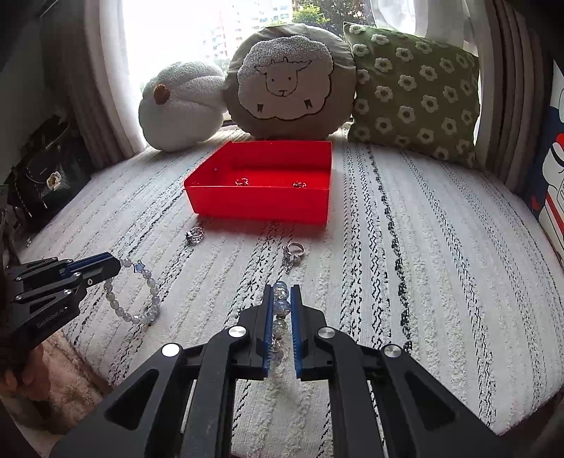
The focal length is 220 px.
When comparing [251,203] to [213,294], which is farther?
[251,203]

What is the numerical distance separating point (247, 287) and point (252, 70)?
51.4 centimetres

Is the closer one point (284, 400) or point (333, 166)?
point (284, 400)

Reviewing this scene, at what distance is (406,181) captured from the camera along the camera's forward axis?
13.86 inches

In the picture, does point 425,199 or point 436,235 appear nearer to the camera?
point 436,235

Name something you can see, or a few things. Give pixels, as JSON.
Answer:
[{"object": "dark handbag", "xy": [46, 176]}, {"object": "clear bead bracelet", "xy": [282, 307]}]

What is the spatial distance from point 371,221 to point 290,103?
1.181 feet

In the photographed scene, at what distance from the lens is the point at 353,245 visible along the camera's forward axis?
250mm

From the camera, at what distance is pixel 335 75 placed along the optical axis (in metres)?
0.402

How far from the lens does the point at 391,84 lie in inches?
15.06

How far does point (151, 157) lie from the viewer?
0.618 m

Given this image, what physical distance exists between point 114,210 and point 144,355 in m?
0.366

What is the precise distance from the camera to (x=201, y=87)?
486 mm

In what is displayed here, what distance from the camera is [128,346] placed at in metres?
0.166

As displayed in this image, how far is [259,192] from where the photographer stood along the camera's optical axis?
0.866 feet

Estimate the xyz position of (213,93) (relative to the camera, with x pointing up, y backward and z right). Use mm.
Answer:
(406, -509, -193)

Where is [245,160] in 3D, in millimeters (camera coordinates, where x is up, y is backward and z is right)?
(151, -422, -72)

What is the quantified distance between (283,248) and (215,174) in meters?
0.211
